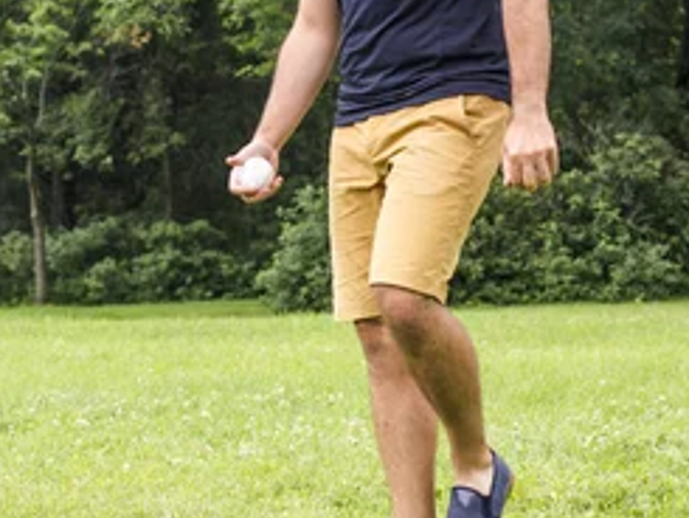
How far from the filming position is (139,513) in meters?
6.08

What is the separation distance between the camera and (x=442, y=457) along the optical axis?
7394 millimetres

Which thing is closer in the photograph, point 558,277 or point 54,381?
point 54,381

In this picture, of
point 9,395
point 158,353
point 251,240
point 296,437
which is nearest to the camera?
point 296,437

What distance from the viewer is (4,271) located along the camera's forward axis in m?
29.4

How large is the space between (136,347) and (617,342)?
4.59 meters

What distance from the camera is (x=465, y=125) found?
4.84m

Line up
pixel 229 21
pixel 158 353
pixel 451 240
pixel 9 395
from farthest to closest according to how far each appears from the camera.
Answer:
pixel 229 21 → pixel 158 353 → pixel 9 395 → pixel 451 240

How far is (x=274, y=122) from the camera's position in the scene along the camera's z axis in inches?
208

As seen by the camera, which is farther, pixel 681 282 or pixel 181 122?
pixel 181 122

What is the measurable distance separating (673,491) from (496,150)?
1.91 metres

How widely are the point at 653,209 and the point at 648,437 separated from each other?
18763mm

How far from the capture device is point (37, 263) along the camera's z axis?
28.4 m

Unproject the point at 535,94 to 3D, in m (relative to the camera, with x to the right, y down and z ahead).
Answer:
(0.53, -0.45, 4.70)

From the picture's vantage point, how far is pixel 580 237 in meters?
25.5

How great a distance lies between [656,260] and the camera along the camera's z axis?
24951mm

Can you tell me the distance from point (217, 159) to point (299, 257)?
7.32 meters

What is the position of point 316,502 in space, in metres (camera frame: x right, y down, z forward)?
(-0.10, 0.88, 6.28)

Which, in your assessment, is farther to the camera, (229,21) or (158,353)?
(229,21)

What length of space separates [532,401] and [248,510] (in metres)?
4.49

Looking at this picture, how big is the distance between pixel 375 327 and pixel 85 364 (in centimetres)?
932

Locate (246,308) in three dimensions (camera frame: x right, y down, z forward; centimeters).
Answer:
(-152, 76, 2634)

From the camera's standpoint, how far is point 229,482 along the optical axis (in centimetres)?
675
